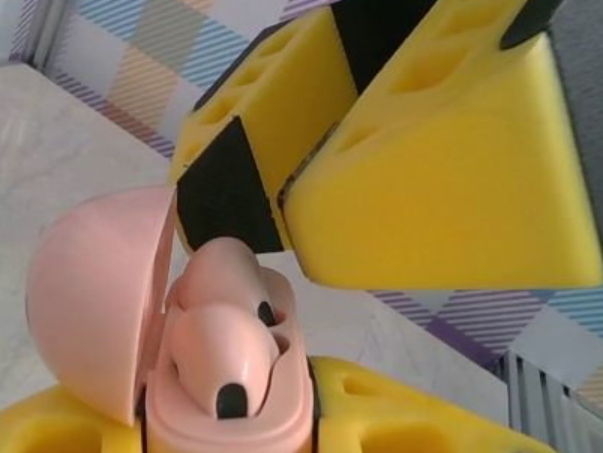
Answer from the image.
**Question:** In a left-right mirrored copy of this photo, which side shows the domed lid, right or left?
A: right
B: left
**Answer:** A

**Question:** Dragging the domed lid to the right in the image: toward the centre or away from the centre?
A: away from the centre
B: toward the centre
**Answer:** B

